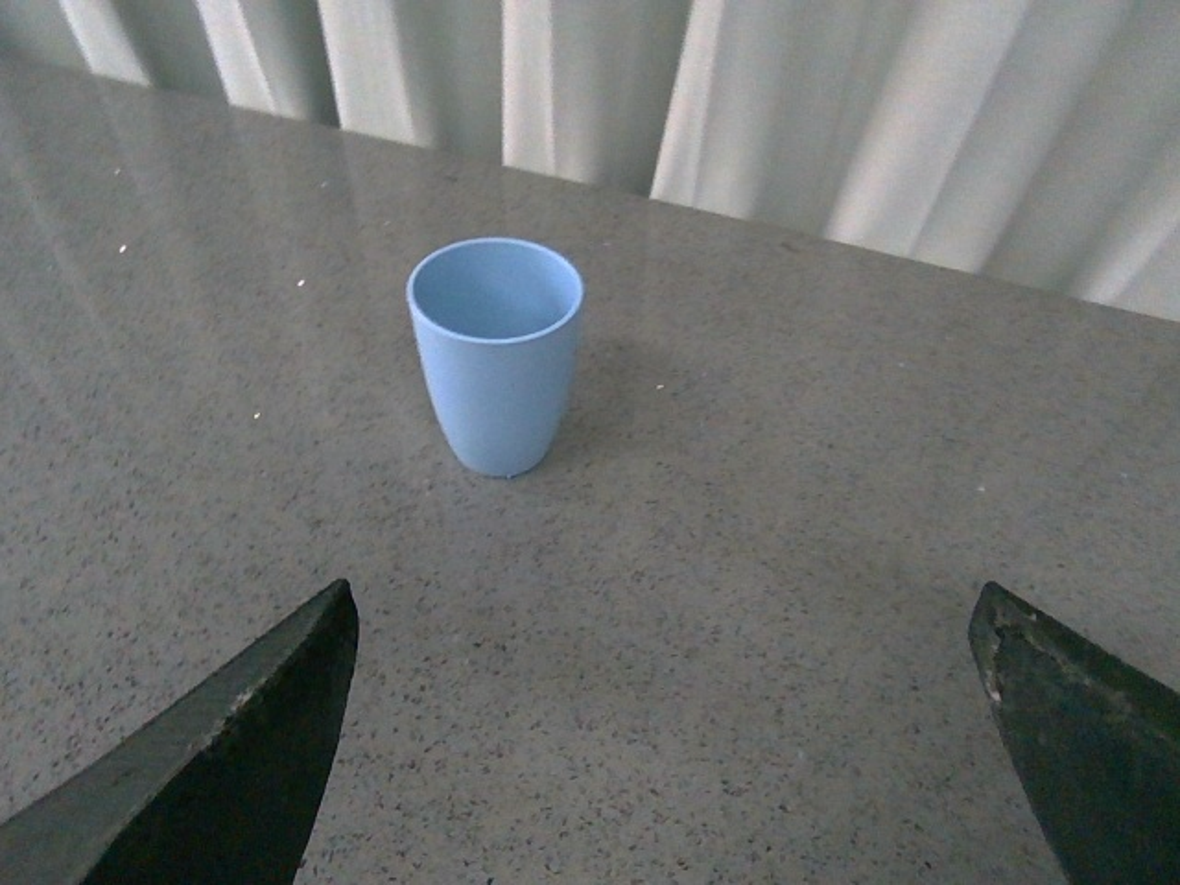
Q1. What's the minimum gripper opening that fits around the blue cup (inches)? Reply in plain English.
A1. Close to 2.7 in.

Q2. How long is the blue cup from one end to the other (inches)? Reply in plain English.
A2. Best guess, 4.6 in.

